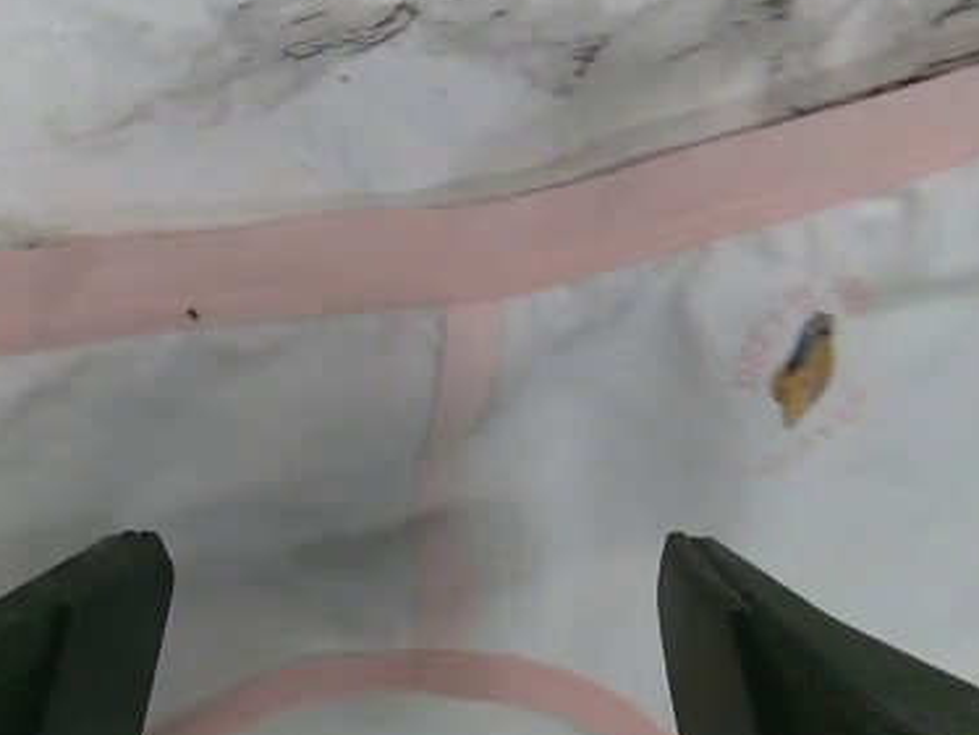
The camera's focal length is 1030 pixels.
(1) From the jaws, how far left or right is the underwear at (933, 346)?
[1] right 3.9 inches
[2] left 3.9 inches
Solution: 1
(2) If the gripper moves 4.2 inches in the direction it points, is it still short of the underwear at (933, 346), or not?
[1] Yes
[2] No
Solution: 2
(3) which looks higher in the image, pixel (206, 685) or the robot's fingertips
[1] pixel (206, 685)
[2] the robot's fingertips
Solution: 2
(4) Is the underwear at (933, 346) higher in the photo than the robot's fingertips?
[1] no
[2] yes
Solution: 2
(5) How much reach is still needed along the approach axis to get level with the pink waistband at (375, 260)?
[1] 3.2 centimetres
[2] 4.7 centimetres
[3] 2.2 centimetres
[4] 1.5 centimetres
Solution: 2
